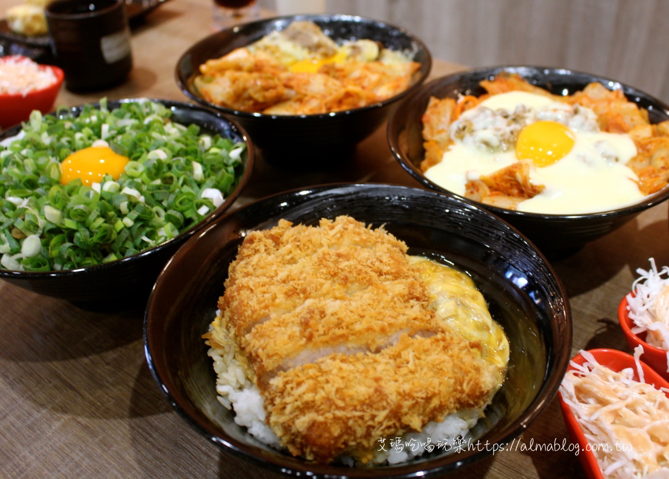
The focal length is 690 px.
Question: Need depth of the fried pork cutlet from the camera. Reply in plain English.
Answer: I'd estimate 29.4 cm.

Question: How broad is the fried pork cutlet? Reply in plain English.
Answer: Roughly 9.8 cm.

